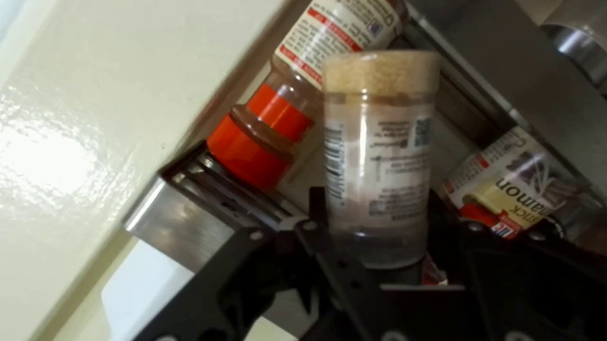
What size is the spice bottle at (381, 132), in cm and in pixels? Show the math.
Physical span ≈ 8.0 cm
Opposite edges: (381, 52), (381, 268)
Span in the image = 268 - 52 = 216 px
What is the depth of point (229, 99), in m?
0.188
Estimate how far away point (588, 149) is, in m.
0.136
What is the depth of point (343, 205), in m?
0.135
